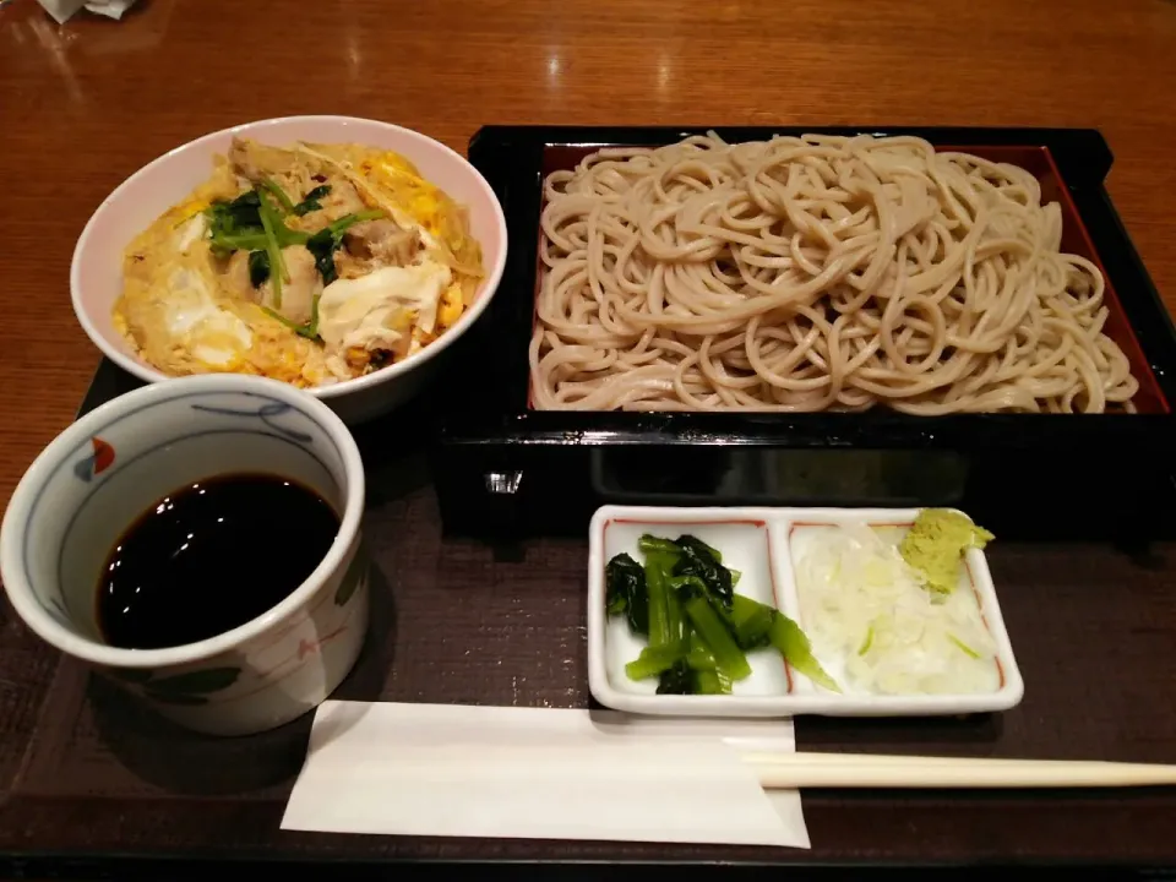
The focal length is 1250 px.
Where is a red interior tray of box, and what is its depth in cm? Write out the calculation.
Pixel: (1051, 194)
Edges: (546, 150), (1110, 282)
Apparent size = √((1110 - 546)² + (282 - 150)²) = 579 px
Actual size ≈ 19.4 cm
Depth = focal length × actual size / apparent size = 1250 × 19.4 / 579 = 41.9 cm
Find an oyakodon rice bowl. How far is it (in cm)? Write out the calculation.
Pixel: (294, 260)
Edges: (70, 278), (504, 245)
Apparent size = √((504 - 70)² + (278 - 245)²) = 435 px
Actual size ≈ 13.2 cm
Depth = focal length × actual size / apparent size = 1250 × 13.2 / 435 = 37.9 cm
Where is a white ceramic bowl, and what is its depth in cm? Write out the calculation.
Pixel: (199, 168)
Edges: (77, 241), (504, 241)
Apparent size = 504 - 77 = 427 px
Actual size ≈ 13.6 cm
Depth = focal length × actual size / apparent size = 1250 × 13.6 / 427 = 39.8 cm
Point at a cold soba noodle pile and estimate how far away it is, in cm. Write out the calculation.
Pixel: (815, 282)
Edges: (545, 267), (1104, 306)
Apparent size = √((1104 - 545)² + (306 - 267)²) = 560 px
Actual size ≈ 17.8 cm
Depth = focal length × actual size / apparent size = 1250 × 17.8 / 560 = 39.7 cm
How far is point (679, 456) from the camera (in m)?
0.35
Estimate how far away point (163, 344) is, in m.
0.36
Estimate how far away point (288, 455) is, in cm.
33.2
